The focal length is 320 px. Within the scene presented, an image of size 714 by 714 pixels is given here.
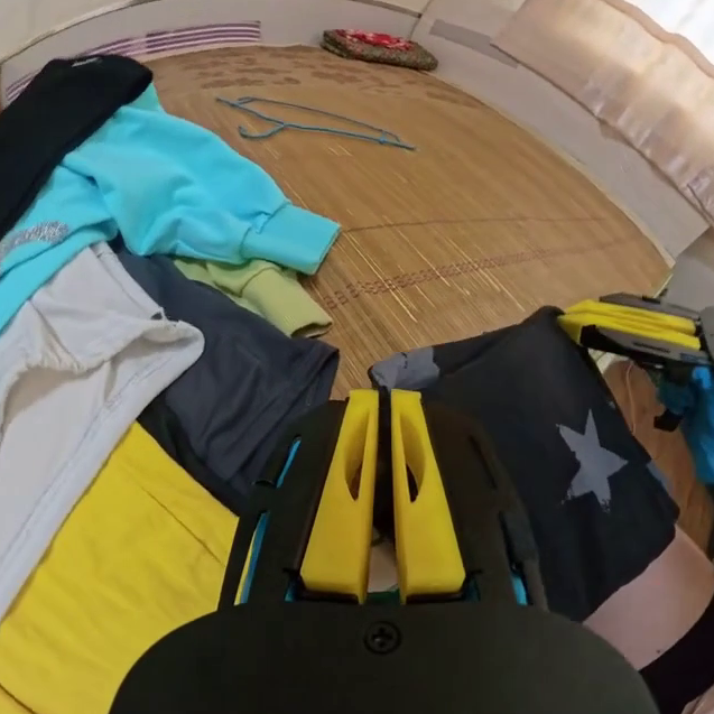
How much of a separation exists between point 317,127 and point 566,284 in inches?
20.09

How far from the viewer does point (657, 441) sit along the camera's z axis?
1.006 metres

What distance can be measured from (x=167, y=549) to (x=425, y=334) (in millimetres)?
248

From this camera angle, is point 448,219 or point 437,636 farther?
point 448,219

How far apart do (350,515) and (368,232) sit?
1.069 ft

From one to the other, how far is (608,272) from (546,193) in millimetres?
267

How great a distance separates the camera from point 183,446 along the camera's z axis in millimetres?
160

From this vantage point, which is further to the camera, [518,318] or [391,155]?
[391,155]

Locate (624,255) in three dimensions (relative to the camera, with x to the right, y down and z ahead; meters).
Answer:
(0.671, -0.288, 0.607)

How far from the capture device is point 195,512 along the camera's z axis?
0.478 feet

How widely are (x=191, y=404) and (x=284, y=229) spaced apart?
0.576ft

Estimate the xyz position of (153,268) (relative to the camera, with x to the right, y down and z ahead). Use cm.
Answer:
(-17.0, -7.7, 23.2)

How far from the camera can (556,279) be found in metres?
0.410

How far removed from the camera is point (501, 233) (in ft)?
1.426

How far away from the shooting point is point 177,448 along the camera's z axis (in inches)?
6.17

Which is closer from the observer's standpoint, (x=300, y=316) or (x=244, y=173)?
(x=300, y=316)

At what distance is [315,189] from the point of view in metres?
0.374

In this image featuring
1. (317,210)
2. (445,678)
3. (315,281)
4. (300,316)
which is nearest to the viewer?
(445,678)

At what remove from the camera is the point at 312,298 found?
0.272 meters

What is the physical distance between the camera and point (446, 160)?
553 millimetres

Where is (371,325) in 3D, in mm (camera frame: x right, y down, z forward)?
(12, -27, 268)

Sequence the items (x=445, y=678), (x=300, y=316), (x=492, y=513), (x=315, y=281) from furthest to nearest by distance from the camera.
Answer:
(x=315, y=281) → (x=300, y=316) → (x=492, y=513) → (x=445, y=678)
